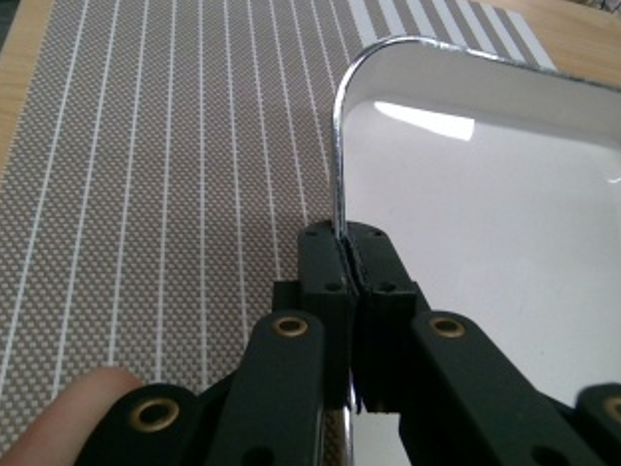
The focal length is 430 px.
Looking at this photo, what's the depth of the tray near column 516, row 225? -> Approx. 5.9 inches.
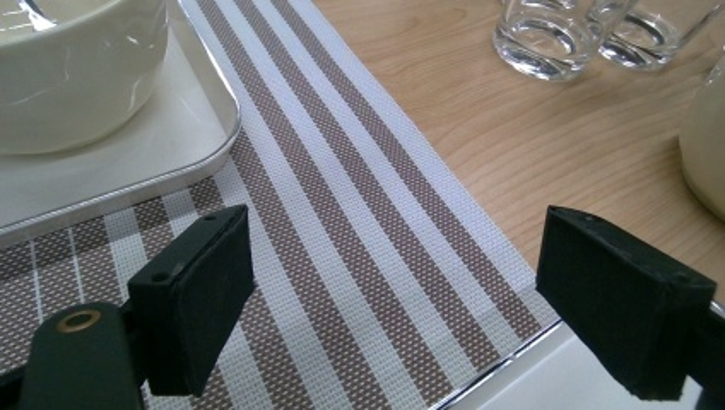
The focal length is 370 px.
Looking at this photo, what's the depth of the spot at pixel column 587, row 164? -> Approx. 7.9 inches.
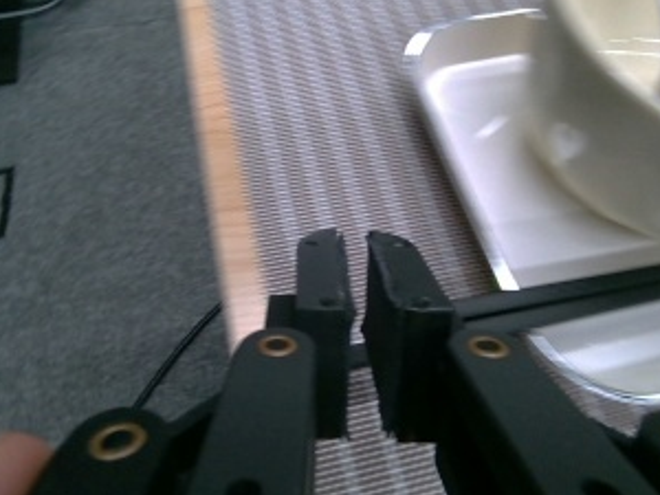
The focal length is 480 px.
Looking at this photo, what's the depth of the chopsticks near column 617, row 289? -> Approx. 5.4 inches.
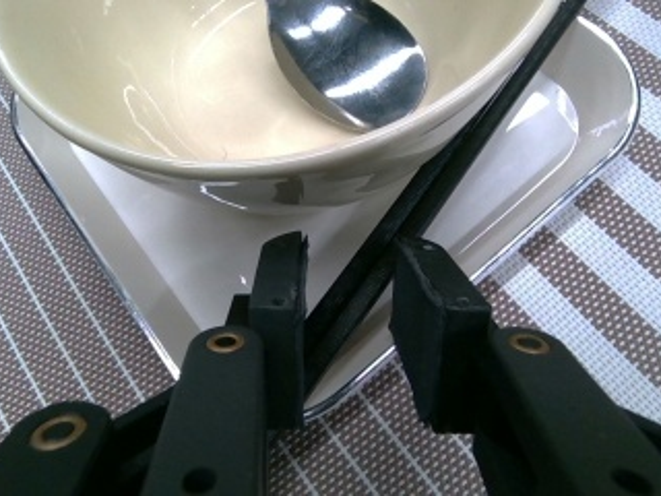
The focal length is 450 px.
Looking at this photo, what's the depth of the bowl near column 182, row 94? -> Approx. 5.5 inches.
